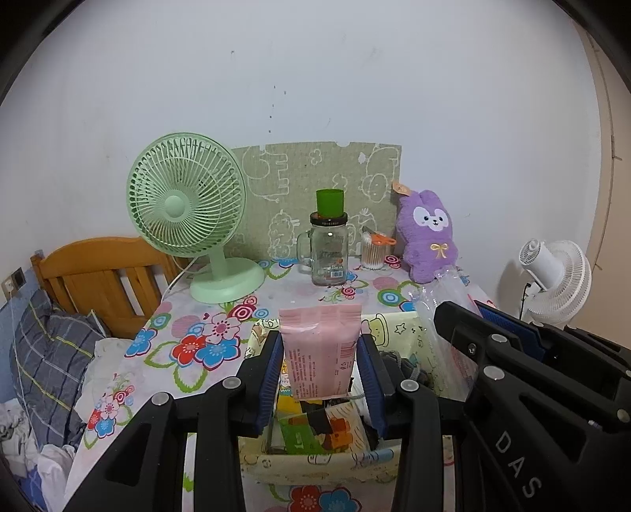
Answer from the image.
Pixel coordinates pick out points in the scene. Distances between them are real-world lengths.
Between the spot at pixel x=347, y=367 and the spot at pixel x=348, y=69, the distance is 58cm.
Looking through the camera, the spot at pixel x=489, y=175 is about 52cm away.
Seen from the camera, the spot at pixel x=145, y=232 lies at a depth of 34cm.
